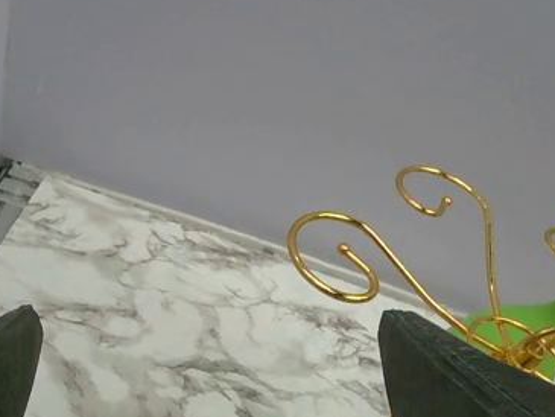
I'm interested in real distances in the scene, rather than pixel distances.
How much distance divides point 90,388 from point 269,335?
0.216 metres

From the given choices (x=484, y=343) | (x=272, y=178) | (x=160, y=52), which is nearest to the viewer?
(x=484, y=343)

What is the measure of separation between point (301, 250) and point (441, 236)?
181 millimetres

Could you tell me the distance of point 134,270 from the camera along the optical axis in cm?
66.7

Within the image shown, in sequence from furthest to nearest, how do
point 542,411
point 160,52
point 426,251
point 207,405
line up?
point 426,251, point 160,52, point 207,405, point 542,411

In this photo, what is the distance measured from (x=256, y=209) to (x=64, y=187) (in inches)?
9.51

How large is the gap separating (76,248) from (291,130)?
0.280 meters

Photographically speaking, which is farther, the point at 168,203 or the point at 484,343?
the point at 168,203

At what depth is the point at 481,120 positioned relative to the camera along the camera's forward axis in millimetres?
673

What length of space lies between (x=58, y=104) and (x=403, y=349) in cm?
65.6

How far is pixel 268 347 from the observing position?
65.8cm

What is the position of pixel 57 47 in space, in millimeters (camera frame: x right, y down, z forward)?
(-245, -177, 657)

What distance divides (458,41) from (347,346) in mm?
355

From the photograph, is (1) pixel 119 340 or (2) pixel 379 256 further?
(2) pixel 379 256

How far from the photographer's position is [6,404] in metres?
0.122

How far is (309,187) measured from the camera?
0.744 metres

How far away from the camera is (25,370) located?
0.134 m

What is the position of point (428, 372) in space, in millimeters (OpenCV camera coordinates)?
(29, 31, 113)

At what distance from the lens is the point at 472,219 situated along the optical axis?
29.72 inches

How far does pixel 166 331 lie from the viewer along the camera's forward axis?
2.037 ft

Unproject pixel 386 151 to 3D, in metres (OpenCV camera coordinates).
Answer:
(0.126, -0.065, 0.706)

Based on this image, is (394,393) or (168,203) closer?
(394,393)

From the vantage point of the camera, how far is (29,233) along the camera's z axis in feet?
2.130
